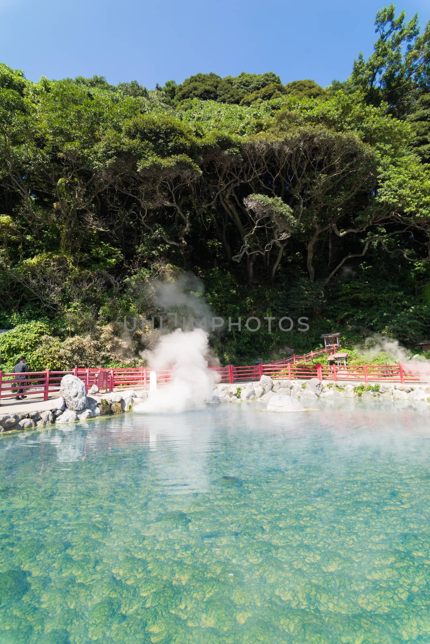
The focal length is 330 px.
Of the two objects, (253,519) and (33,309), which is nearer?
(253,519)

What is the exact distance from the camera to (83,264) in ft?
54.3

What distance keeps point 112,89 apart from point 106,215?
37.3 feet

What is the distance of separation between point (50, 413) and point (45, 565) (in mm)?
6929

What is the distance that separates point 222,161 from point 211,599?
56.3 feet

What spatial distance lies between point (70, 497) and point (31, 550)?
1.12 meters

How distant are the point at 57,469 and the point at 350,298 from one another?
18.9 meters

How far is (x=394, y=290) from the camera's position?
19875 mm

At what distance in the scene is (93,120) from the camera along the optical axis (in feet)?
51.1

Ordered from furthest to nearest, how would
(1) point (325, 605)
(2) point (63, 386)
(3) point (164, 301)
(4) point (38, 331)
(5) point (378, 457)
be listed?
(3) point (164, 301) > (4) point (38, 331) > (2) point (63, 386) > (5) point (378, 457) > (1) point (325, 605)

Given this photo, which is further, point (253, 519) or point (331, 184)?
point (331, 184)

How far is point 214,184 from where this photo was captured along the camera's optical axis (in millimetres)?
18109

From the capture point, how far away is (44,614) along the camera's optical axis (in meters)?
2.37

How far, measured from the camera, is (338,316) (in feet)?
66.3

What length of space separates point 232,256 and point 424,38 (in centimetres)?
1957

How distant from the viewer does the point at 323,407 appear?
11305mm

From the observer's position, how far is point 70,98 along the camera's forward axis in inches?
620

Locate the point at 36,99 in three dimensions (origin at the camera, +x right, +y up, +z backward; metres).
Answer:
(-9.13, 11.39, -17.11)

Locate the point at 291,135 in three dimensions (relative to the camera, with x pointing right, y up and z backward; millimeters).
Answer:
(3595, 8767, -15688)

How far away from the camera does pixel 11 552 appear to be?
311 cm

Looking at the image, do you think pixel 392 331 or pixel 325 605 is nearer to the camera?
pixel 325 605

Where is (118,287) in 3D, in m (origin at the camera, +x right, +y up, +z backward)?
(-4.62, 1.66, -16.09)

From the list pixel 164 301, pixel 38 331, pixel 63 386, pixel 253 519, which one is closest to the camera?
pixel 253 519
